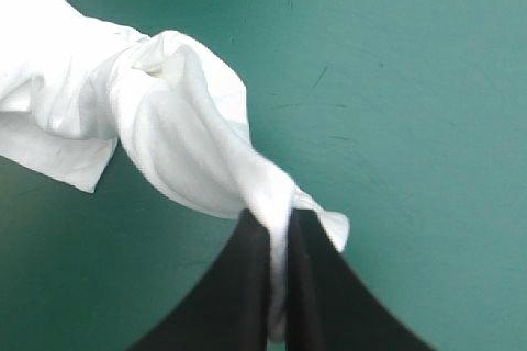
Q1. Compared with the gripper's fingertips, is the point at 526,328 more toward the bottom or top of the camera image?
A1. The point at 526,328 is nearer the bottom of the camera image than the gripper's fingertips.

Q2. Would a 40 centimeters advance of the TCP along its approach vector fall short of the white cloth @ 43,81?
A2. Nope

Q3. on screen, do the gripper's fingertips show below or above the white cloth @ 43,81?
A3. In the image, the gripper's fingertips are below the white cloth @ 43,81.

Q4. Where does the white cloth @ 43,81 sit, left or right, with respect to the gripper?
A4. Left, judging by the image.

